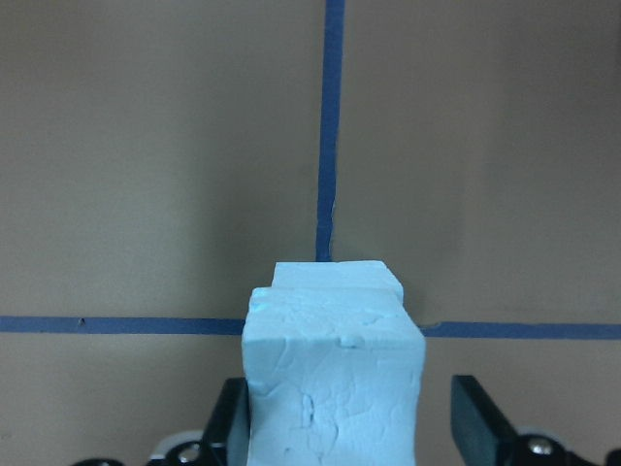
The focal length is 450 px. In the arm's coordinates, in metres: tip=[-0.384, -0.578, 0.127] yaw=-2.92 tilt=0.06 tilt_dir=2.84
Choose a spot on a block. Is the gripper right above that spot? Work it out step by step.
Block: pixel (335, 354)
Spot straight below the gripper: (346, 388)
Gap right in the picture ~ -0.004 m
Gap up in the picture ~ 0.013 m
Picture right, in the arm's axes = (cos(yaw), sin(yaw)) = (cos(-2.92), sin(-2.92)) = (-0.976, -0.220)
Picture up, in the arm's axes = (-sin(yaw), cos(yaw)) = (0.220, -0.976)
Move = gap right * picture right + gap up * picture up = -0.004 * (-0.976, -0.220) + 0.013 * (0.220, -0.976) = (0.007, -0.012) m
Target = tip + move = (-0.384, -0.578) + (0.007, -0.012) = (-0.377, -0.590) m
Length of the move = sqrt(0.007**2 + (-0.012)**2) = 0.014 m
Lined up (within 0.02 m)? 0.014 < 0.02, so yes
